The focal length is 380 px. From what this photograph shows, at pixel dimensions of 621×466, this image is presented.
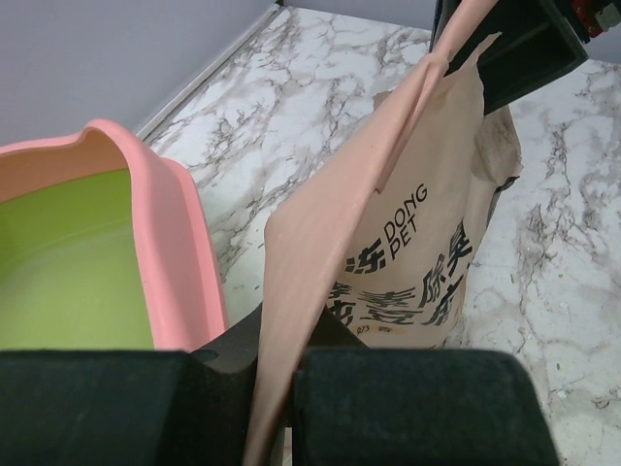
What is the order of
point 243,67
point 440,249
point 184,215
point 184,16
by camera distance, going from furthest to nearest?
point 243,67
point 184,16
point 184,215
point 440,249

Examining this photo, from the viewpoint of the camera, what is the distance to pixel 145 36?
1.694 ft

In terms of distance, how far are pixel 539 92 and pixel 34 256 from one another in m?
0.669

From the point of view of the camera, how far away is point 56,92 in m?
0.441

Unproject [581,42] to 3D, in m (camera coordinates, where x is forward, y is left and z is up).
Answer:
(0.156, -0.111, 0.081)

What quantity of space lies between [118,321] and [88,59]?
1.055 feet

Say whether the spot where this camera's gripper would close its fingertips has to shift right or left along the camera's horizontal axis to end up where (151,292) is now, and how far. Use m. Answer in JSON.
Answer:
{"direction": "left", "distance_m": 0.099}

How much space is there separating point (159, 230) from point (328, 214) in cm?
21.9

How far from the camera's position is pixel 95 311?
39.2 centimetres

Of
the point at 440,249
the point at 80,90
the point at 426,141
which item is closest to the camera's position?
the point at 426,141

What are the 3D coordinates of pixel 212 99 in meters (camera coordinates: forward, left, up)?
(0.575, 0.155, 0.210)

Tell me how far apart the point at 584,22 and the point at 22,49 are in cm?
49.6

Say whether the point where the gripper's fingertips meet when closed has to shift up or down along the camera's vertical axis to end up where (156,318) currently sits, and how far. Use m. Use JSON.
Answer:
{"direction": "down", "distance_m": 0.034}

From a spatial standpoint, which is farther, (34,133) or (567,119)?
(567,119)

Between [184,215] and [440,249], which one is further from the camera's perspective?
[184,215]

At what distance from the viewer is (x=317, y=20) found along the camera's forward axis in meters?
0.669

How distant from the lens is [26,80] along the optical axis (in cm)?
41.0

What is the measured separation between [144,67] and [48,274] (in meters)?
0.307

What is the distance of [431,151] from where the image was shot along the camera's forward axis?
0.144 metres

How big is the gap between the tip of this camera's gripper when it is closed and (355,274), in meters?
0.028

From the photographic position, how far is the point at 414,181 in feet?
0.460

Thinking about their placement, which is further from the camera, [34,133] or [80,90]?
[80,90]

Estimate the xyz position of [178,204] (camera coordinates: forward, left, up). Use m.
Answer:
(0.331, 0.118, 0.029)

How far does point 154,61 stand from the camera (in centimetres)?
54.4

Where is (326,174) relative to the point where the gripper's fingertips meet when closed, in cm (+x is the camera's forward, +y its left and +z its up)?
(-5.0, -1.0, 3.5)

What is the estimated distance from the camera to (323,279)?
8.0 cm
